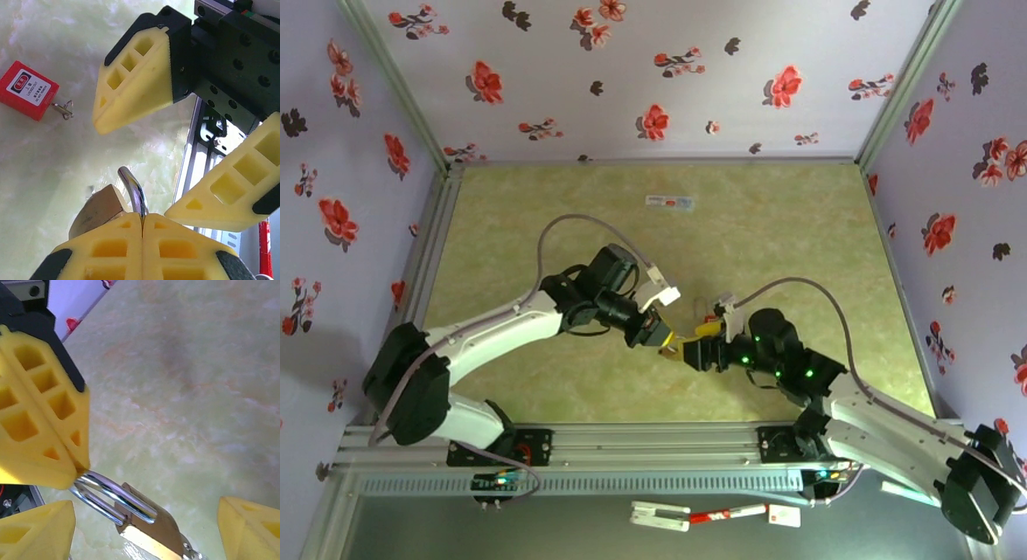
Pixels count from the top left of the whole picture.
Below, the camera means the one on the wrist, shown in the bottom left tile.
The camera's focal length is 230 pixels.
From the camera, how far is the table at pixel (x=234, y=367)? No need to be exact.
27 centimetres

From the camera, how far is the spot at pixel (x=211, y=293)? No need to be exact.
37 centimetres

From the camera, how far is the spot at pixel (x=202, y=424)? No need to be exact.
25 centimetres

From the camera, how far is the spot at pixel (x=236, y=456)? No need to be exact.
22 centimetres

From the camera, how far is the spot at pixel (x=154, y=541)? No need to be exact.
11 centimetres

